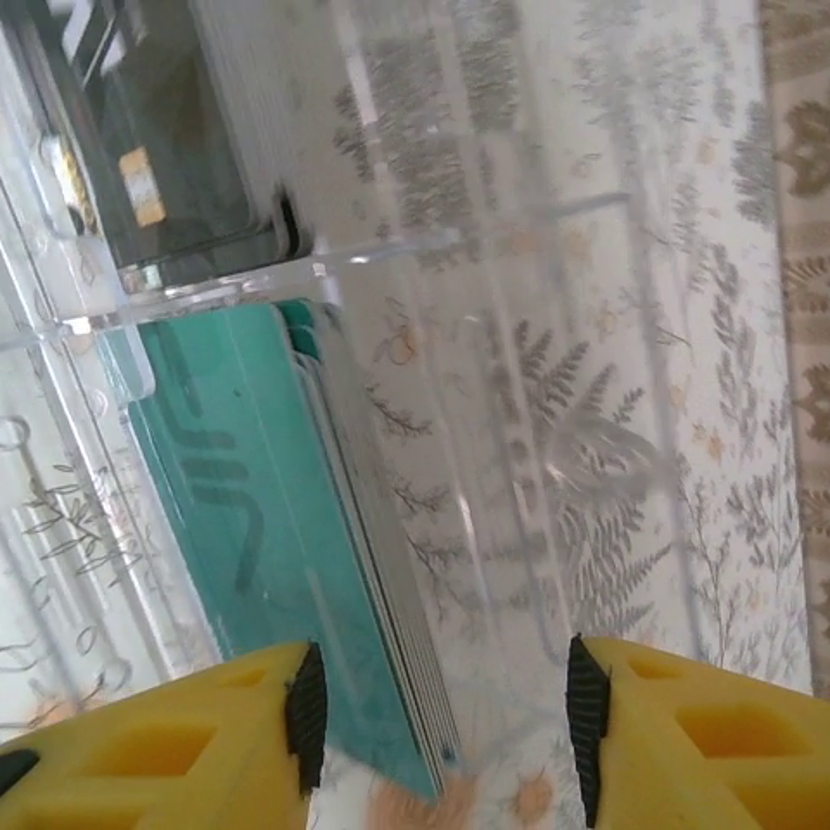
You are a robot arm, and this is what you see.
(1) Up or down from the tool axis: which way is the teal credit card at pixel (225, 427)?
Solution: Up
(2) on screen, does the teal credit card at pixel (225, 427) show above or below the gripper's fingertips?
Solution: Above
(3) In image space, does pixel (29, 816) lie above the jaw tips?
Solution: No
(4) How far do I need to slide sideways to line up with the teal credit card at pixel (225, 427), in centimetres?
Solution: 3.8 cm to the left
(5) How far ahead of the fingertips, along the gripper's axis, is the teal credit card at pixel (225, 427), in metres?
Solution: About 0.035 m
